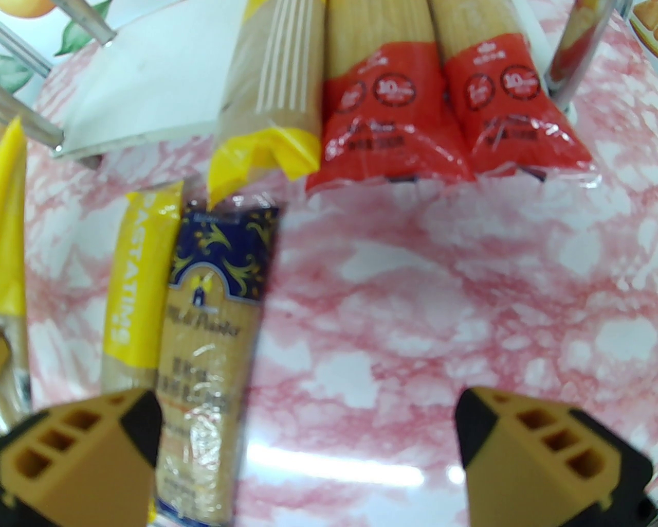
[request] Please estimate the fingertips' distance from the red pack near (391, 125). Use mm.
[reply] 124 mm
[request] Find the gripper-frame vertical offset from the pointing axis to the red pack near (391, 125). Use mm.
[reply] Up: 68 mm
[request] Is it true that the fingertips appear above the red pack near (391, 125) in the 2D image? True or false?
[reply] False
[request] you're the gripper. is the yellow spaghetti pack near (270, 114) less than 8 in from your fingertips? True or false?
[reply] True
